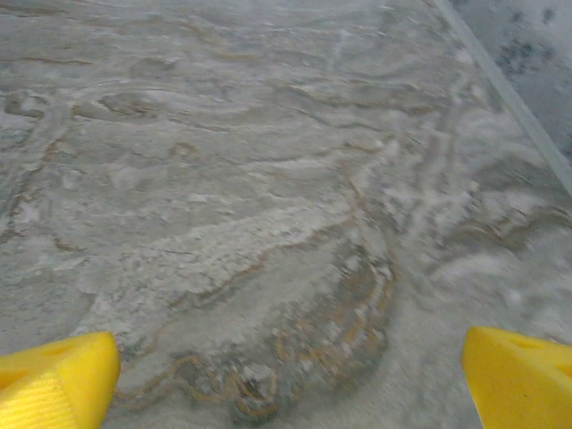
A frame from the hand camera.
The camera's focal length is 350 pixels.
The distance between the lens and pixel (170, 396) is 14.8 cm.
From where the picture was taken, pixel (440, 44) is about 28.3 cm away.
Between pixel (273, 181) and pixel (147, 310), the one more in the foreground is pixel (147, 310).
